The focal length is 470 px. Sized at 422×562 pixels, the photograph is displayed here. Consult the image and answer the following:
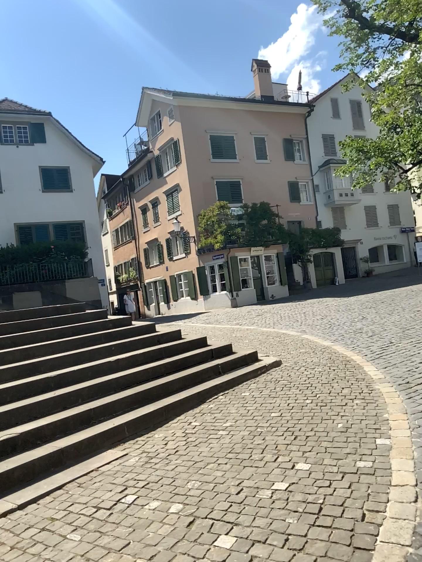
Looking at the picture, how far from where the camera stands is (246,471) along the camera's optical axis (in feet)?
10.7

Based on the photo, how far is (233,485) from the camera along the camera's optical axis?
3.07m

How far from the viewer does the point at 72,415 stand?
4.50m

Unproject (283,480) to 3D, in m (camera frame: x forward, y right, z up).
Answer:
(3.05, 0.47, -1.31)

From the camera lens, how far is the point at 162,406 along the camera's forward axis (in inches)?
195

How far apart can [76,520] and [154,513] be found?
48 cm

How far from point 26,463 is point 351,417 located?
108 inches

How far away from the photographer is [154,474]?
3391 mm

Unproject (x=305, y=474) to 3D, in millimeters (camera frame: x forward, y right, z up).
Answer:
(3119, 623, -1298)

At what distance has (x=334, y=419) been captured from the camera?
13.6 feet

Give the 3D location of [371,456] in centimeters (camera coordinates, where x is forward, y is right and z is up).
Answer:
(326, 111, -123)

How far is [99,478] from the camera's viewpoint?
345 cm

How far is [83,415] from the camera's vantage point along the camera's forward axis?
456 centimetres

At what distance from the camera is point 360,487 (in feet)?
9.34
